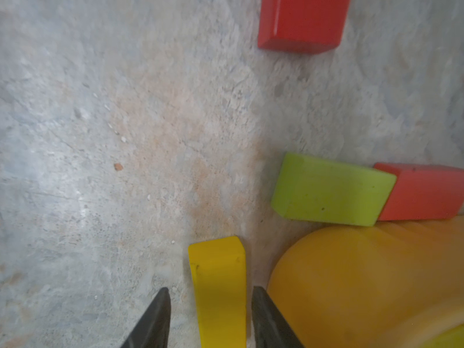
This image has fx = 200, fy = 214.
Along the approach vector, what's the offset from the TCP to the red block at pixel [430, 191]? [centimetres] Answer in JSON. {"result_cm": 3.9}
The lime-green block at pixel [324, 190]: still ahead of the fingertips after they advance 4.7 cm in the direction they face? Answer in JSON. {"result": false}
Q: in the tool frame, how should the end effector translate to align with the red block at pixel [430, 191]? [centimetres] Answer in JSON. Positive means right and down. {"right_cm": 12.8, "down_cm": -3.3}
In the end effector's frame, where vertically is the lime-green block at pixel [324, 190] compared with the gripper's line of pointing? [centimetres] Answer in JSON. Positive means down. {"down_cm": -4.0}
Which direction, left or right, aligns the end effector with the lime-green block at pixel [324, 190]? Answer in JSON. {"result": "right"}
